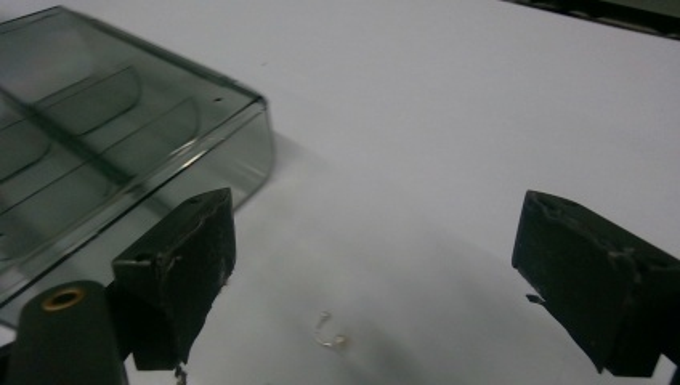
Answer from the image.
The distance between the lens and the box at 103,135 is 8 inches.
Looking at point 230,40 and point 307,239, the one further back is point 230,40.
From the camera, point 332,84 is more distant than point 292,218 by 3 inches.
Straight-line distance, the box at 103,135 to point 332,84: 6 inches.
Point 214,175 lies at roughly 6 inches from the camera.
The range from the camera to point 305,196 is 7 inches.
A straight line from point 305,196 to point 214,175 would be 2 inches long.
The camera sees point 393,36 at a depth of 12 inches.
